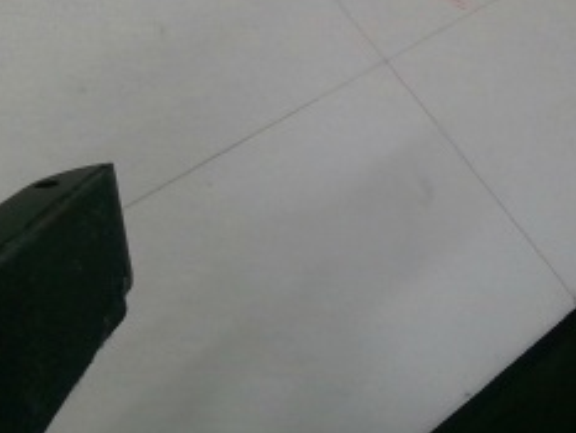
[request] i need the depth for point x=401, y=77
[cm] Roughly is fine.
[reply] Its depth is about 19 centimeters.
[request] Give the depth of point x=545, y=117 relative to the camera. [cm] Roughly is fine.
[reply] 19 centimeters.
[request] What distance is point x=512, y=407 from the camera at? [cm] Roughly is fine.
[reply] 15 centimeters.
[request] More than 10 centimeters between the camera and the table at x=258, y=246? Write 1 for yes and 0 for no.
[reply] 1
